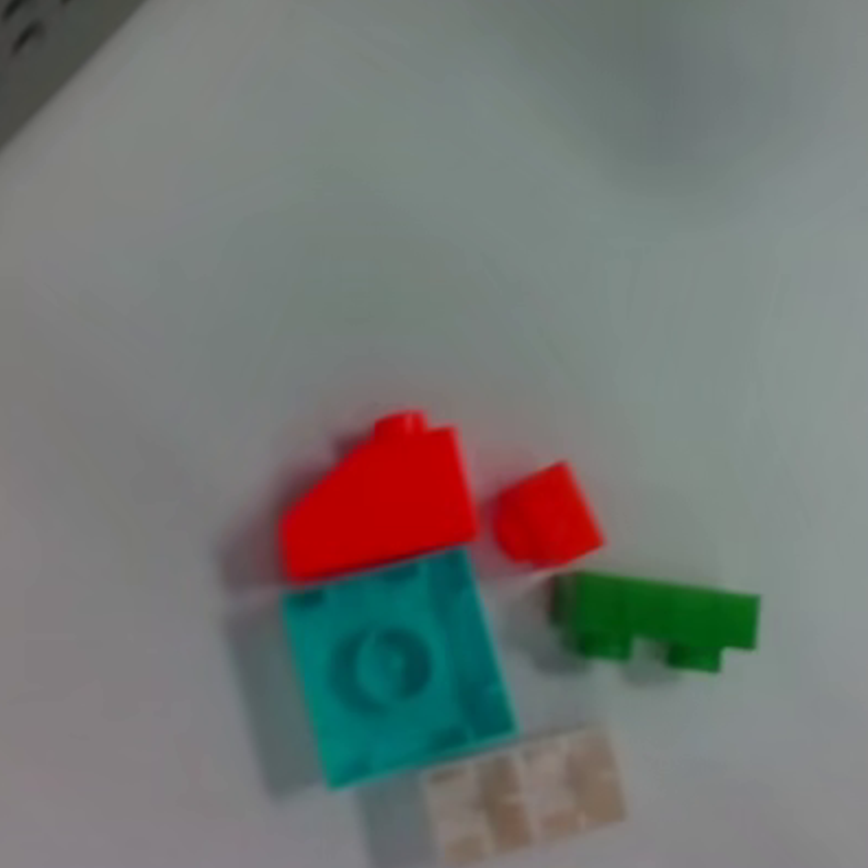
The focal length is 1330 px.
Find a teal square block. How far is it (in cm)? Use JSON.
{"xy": [393, 649], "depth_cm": 21.8}
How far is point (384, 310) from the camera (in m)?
0.236
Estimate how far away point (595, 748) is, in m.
0.219
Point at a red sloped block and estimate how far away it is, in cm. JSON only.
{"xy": [397, 498], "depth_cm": 21.8}
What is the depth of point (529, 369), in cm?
23.9
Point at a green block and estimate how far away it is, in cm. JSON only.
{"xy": [603, 612], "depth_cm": 22.0}
